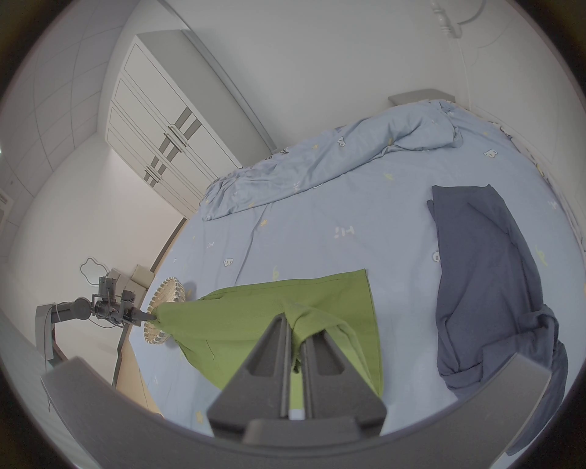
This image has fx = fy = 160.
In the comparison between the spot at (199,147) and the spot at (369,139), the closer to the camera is the spot at (369,139).
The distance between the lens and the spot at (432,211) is 27.2 centimetres.
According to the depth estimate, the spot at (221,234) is 69.9 centimetres from the camera.
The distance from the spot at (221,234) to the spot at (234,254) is 20.5 centimetres.
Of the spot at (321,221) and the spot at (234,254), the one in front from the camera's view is the spot at (321,221).
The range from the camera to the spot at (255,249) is 50.7 centimetres.
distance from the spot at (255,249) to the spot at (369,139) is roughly 54.6 centimetres
